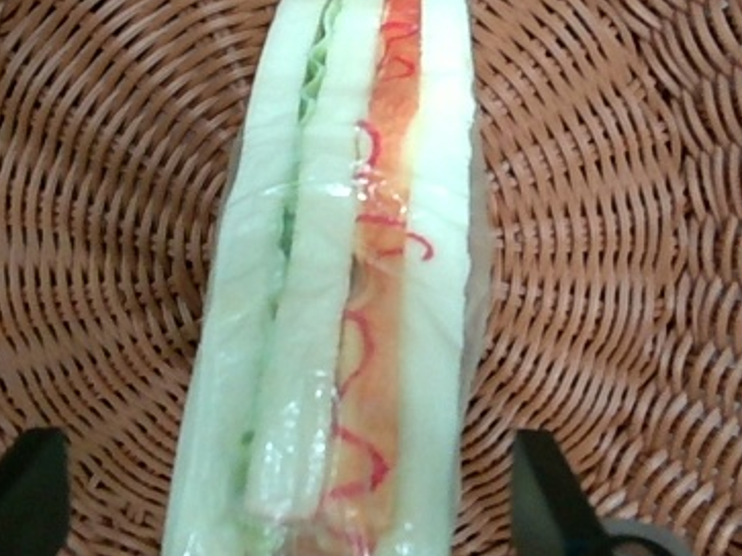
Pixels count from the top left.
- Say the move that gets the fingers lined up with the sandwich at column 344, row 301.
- right: 10mm / up: 36mm
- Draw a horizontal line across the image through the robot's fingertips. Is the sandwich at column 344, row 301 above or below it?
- above
